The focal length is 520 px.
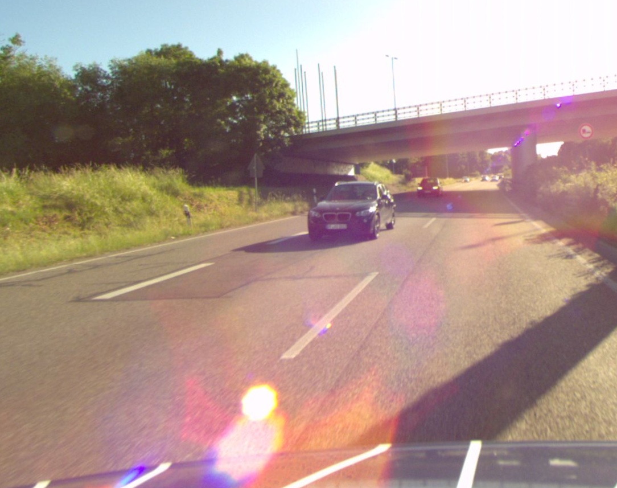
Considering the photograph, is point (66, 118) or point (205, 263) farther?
point (66, 118)

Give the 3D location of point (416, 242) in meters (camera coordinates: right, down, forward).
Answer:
(2.79, 0.00, 13.23)

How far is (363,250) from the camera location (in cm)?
1270

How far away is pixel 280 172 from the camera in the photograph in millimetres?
52972

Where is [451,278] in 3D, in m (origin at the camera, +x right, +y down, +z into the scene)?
(2.35, 0.60, 8.38)

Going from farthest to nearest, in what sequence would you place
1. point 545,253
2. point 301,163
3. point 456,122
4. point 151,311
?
point 301,163 > point 456,122 > point 545,253 > point 151,311

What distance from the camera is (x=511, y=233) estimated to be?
13.4m

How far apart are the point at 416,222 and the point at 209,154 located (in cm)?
3130

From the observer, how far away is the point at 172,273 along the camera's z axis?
11.5 meters

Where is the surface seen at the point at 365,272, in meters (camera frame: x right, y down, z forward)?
(1.09, 0.52, 9.52)

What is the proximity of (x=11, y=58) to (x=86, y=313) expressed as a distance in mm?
44088

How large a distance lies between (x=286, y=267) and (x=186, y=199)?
18.1m

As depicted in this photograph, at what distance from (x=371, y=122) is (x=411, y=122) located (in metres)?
4.31

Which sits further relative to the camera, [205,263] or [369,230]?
[369,230]

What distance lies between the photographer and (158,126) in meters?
50.0

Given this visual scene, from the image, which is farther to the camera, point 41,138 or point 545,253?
point 41,138

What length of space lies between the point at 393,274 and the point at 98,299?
4468 millimetres

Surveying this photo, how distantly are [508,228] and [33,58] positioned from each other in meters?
43.6

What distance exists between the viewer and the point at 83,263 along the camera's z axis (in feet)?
46.6

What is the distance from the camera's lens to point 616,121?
40114mm

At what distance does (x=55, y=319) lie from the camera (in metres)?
8.36

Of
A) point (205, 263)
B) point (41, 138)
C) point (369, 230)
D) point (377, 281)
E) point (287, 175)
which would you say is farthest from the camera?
point (287, 175)

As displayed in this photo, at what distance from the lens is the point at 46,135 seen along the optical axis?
4530 cm
